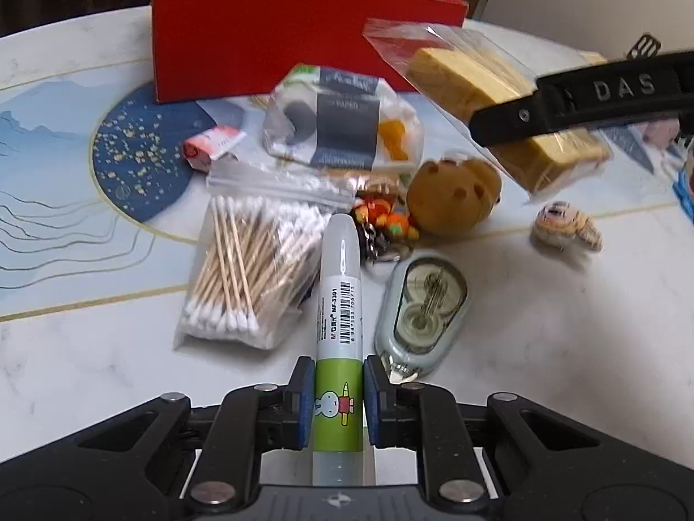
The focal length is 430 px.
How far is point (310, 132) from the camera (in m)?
0.305
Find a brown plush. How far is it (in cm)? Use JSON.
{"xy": [453, 194], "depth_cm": 24.7}
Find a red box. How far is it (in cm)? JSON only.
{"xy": [286, 41], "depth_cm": 31.5}
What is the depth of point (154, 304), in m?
0.215
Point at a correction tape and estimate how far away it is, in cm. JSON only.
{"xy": [422, 313], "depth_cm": 22.7}
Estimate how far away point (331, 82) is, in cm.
28.8
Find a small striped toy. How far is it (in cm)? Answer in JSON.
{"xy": [566, 228], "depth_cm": 28.1}
